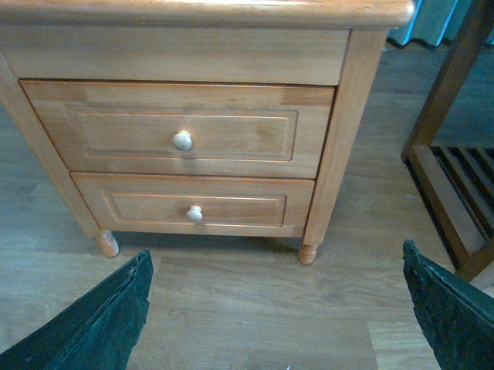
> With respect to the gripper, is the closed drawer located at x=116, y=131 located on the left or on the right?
My answer: left.
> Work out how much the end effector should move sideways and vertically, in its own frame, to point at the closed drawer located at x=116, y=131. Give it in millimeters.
Move 180 mm to the left and 66 mm down.
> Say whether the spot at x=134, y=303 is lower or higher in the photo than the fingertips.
The spot at x=134, y=303 is lower in the photo.
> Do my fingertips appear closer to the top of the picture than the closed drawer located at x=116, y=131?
No.
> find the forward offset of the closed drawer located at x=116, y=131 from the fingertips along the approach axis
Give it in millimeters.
Approx. 308 mm.
